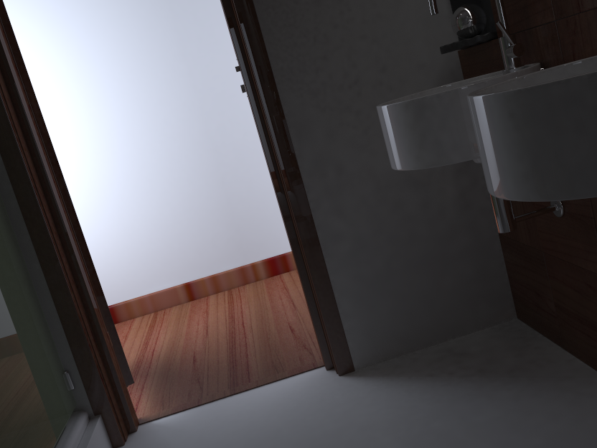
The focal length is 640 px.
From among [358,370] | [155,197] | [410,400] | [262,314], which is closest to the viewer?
[410,400]

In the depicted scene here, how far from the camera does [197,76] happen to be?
3514 millimetres

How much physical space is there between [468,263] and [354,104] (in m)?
0.67

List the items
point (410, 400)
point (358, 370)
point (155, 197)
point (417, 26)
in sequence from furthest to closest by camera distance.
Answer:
point (155, 197)
point (358, 370)
point (417, 26)
point (410, 400)

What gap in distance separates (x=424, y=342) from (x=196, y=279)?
1803mm

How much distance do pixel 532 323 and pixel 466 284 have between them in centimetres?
25

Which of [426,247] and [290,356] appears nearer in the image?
[426,247]

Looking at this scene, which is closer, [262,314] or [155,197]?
[262,314]

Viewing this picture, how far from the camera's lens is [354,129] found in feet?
6.78

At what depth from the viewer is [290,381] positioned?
226 cm

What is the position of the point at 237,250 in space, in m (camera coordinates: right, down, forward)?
(-0.35, 0.16, 3.69)

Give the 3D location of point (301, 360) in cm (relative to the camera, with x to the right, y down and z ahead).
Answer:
(1, 51, 241)

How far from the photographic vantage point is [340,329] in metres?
2.16

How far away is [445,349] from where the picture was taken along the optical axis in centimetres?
216

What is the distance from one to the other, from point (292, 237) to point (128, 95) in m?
1.76

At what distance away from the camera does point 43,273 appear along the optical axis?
2024 millimetres

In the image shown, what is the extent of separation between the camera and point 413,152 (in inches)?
59.6

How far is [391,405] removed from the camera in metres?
1.90

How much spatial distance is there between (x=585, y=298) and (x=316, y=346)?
1097mm

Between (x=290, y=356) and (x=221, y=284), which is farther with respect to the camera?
(x=221, y=284)

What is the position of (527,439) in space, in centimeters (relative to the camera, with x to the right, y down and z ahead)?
(56, 53, 155)

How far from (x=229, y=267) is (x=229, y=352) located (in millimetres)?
1052

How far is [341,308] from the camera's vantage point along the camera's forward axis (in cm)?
216
